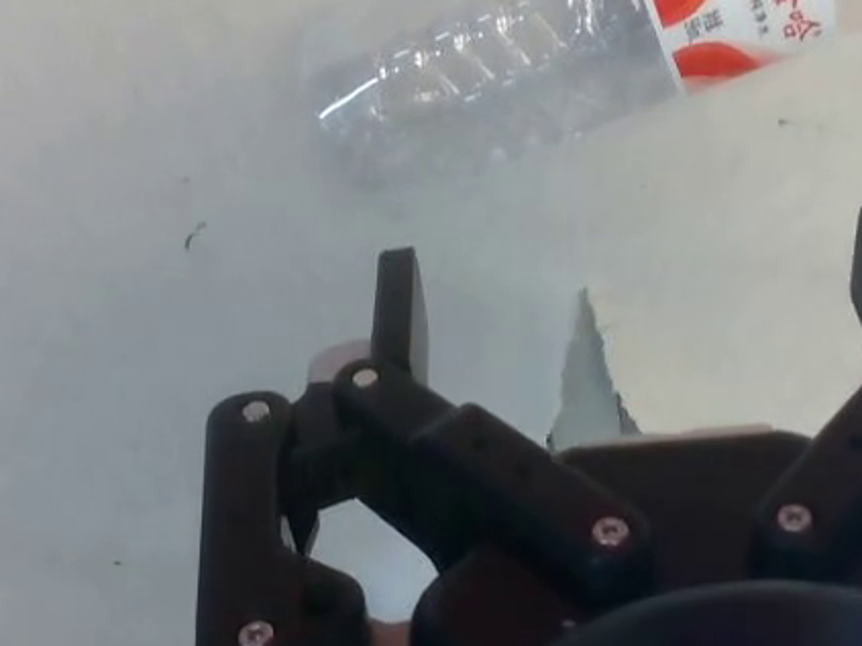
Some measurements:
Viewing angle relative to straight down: 39°
